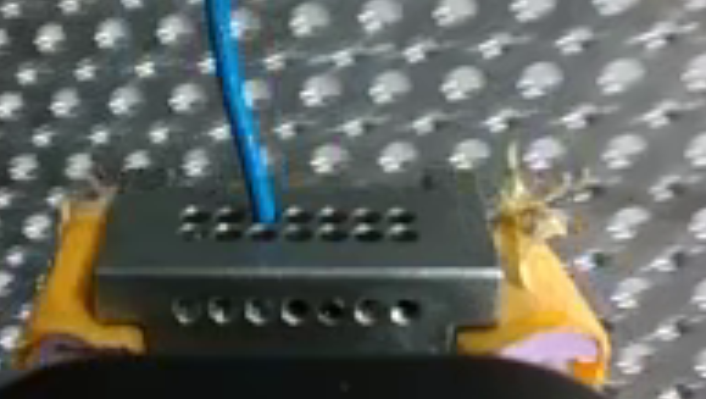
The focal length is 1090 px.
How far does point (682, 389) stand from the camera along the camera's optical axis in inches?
12.19

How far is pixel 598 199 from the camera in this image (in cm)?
29.5

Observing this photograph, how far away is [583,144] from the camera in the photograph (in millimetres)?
291

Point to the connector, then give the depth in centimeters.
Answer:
(287, 239), 12.1 centimeters

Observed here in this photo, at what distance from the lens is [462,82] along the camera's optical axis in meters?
0.29

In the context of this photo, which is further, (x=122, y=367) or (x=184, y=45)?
(x=184, y=45)

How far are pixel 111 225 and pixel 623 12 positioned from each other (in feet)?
0.61

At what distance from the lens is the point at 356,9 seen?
29.3cm

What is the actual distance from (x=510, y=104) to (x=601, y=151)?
0.03 m

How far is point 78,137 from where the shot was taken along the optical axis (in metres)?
0.33

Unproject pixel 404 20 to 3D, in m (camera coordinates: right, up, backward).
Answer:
(0.014, 0.048, -0.291)

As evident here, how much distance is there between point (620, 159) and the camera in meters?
0.29

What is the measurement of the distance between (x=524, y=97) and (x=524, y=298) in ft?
0.56

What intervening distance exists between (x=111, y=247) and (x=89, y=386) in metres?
0.04

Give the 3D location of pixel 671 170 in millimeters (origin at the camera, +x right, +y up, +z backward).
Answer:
(82, 8, -288)

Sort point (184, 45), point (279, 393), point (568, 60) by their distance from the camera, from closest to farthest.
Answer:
point (279, 393)
point (568, 60)
point (184, 45)

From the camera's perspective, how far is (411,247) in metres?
0.12

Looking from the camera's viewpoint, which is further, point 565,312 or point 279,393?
point 565,312
